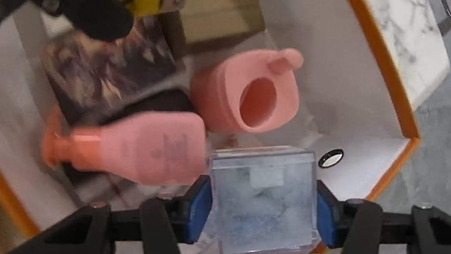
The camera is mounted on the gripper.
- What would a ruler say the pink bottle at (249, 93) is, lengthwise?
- 7.6 cm
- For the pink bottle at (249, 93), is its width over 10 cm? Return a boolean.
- False
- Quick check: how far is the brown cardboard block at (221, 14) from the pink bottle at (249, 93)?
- 5.5 cm
